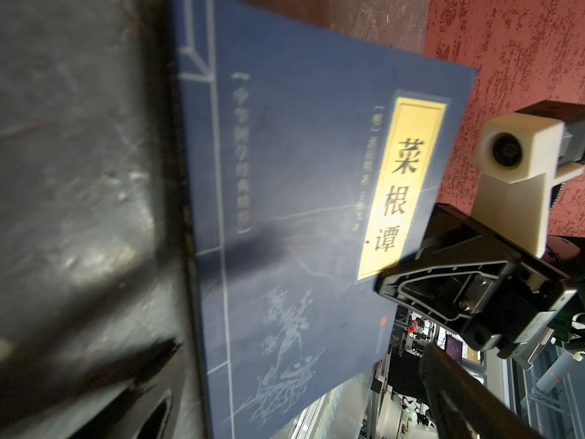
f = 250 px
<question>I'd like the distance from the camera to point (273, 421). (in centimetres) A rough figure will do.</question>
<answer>about 15 centimetres</answer>
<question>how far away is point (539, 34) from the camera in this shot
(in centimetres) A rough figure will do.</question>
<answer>about 41 centimetres</answer>
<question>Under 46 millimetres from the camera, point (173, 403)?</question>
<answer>no</answer>
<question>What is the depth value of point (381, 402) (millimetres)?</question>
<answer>about 891 millimetres</answer>
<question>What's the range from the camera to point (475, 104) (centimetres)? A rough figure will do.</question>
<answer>about 51 centimetres</answer>
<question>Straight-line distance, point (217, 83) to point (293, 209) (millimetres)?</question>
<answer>about 48 millimetres</answer>
